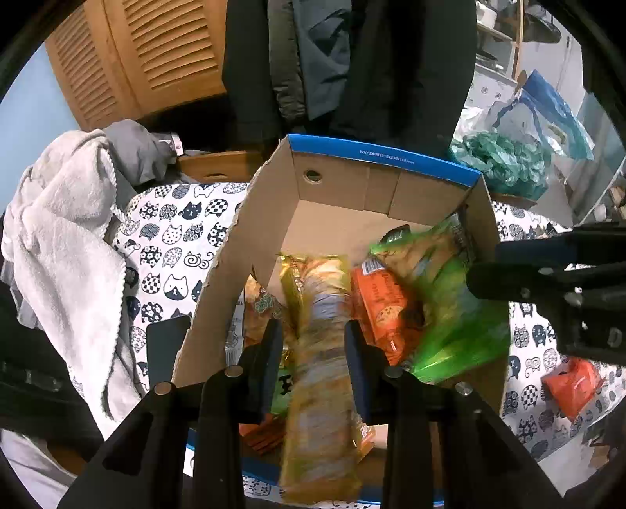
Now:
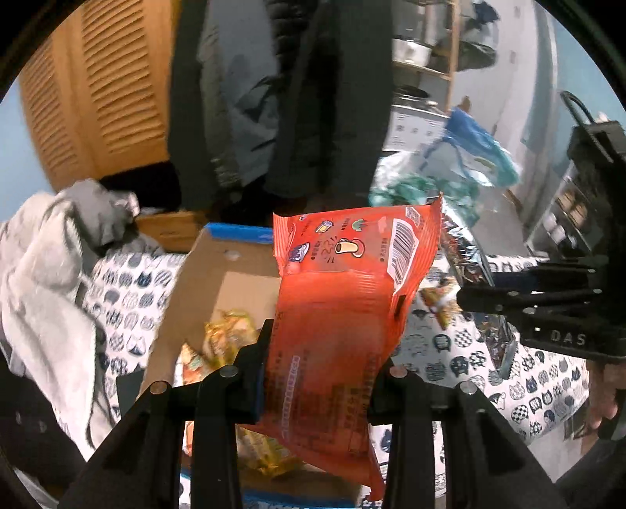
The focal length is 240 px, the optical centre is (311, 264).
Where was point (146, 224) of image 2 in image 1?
[190, 165]
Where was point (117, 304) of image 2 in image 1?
[156, 239]
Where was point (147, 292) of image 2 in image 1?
[195, 224]
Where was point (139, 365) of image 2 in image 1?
[178, 310]
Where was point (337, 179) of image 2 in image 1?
[421, 117]
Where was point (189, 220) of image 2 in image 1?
[240, 160]
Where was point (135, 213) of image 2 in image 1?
[179, 153]
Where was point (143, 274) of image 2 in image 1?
[191, 205]
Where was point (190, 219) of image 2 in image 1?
[242, 158]
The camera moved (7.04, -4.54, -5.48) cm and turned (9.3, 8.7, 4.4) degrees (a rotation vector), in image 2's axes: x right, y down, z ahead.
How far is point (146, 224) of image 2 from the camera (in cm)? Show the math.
Same point in image 1: (190, 165)
Lens distortion: too large to triangulate
Estimated depth ≈ 74.7 cm
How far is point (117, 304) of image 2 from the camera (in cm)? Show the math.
Same point in image 1: (156, 239)
Lens distortion: too large to triangulate
Estimated depth ≈ 35.0 cm
